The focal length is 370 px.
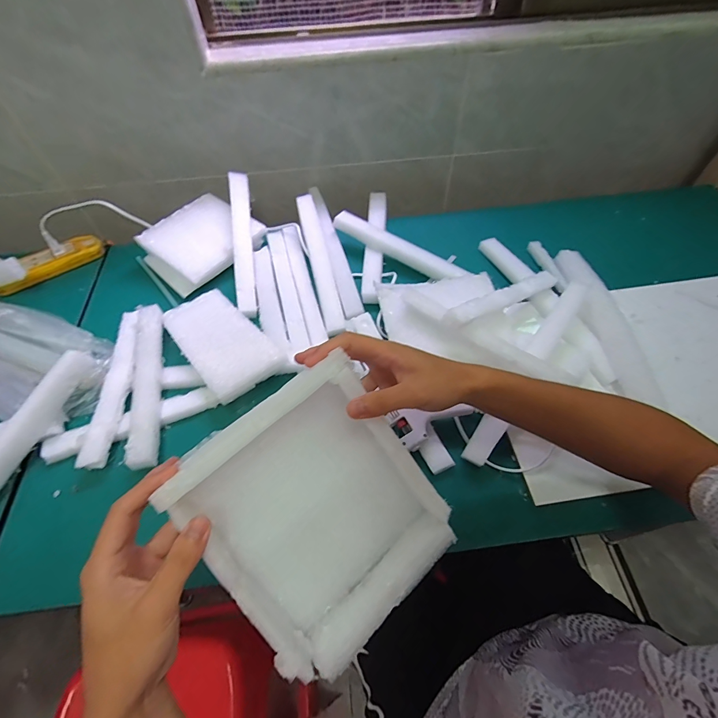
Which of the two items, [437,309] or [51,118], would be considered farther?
[51,118]

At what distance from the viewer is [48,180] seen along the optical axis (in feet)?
2.52

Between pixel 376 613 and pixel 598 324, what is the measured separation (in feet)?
1.60

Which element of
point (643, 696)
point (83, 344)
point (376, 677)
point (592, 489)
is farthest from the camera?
point (83, 344)

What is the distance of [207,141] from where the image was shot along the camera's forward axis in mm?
729

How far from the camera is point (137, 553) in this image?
0.28 metres

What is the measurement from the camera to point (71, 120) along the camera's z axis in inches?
27.24

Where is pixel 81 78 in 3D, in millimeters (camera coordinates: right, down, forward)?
(-483, -488, 648)

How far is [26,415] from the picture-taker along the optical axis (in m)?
0.47

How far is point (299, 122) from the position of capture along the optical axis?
75.7 cm

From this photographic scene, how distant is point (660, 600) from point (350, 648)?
1.21m

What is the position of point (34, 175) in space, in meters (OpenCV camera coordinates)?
(-0.660, -0.374, 0.756)

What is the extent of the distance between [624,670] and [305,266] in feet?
2.03

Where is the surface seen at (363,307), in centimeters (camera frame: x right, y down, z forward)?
(0.7, -8.1, 59.0)

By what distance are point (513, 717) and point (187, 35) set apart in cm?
94.3

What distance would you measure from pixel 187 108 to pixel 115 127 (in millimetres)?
155

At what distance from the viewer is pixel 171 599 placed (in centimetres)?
24.0

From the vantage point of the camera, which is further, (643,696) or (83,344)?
(83,344)

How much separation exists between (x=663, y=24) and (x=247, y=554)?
1040 millimetres

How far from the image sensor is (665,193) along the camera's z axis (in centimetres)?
68.4

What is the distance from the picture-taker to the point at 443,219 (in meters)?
0.76

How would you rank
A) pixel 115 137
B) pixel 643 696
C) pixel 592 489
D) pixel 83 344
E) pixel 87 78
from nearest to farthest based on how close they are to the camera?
pixel 643 696, pixel 592 489, pixel 83 344, pixel 87 78, pixel 115 137

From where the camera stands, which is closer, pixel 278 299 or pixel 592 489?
pixel 592 489
